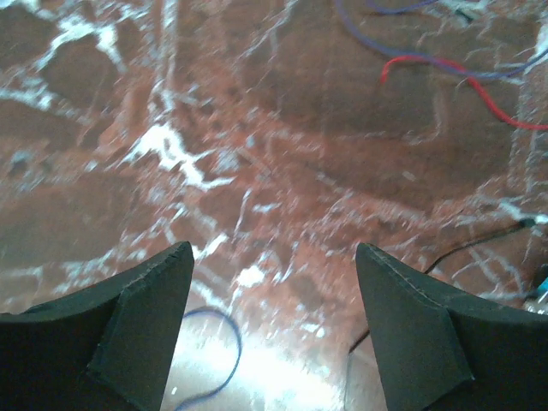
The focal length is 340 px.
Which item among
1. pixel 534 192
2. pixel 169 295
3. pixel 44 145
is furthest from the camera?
pixel 44 145

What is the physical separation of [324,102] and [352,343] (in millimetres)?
185

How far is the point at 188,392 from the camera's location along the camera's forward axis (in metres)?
0.28

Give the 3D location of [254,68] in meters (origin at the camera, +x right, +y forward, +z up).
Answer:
(-0.017, 0.258, 0.107)

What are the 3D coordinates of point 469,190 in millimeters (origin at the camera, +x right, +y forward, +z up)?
(138, 238, 13)

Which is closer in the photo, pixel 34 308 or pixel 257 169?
pixel 34 308

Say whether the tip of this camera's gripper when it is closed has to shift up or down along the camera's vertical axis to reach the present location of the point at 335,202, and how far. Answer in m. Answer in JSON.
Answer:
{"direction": "up", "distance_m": 0.022}

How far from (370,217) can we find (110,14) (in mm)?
267

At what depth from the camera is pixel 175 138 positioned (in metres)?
0.27

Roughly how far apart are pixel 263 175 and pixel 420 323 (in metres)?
0.19

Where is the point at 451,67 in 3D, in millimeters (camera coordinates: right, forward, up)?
(124, 236, 100)

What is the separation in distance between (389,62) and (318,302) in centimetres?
18.6

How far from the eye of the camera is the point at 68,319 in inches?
2.46

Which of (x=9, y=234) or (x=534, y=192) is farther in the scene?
(x=9, y=234)

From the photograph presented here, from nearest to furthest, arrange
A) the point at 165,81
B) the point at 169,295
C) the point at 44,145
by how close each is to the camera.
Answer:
the point at 169,295 < the point at 165,81 < the point at 44,145

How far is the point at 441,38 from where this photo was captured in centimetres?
23.5

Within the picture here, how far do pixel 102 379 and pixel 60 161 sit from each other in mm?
274

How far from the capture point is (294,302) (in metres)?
0.26

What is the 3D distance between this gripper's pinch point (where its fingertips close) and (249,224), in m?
0.12

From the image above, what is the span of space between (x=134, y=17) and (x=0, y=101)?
14.4cm

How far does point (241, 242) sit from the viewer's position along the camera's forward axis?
0.27 metres

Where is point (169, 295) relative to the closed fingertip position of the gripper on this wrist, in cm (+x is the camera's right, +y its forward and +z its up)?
(-3.2, -3.1, -1.3)

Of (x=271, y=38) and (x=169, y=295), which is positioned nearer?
(x=169, y=295)

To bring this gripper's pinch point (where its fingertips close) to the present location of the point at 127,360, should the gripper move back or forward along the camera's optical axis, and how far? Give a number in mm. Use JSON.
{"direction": "back", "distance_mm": 64}

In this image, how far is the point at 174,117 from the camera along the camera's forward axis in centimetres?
27.0

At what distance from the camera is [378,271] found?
11.7 centimetres

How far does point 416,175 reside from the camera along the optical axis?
0.799ft
